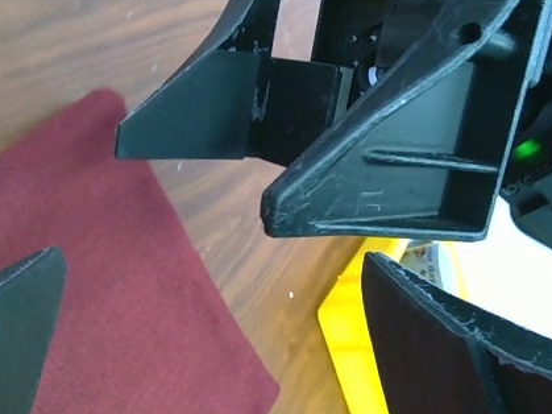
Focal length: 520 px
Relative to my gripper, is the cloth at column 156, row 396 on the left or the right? left
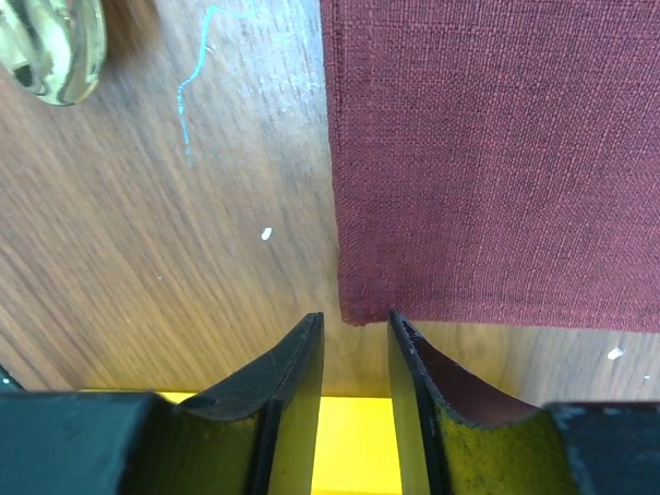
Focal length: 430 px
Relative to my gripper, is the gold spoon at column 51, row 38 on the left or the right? left
